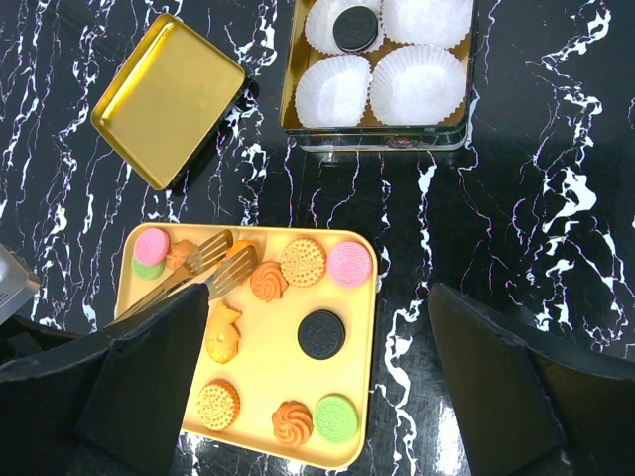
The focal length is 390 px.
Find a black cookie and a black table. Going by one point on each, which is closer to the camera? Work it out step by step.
Black cookie: at (352, 28), depth ≈ 39.1 cm
Black table: at (516, 178), depth ≈ 34.1 cm
Comparison: 34.1 < 39.1
Closer to the camera: black table
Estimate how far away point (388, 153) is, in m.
0.383
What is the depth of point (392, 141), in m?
0.356
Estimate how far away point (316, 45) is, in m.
0.398
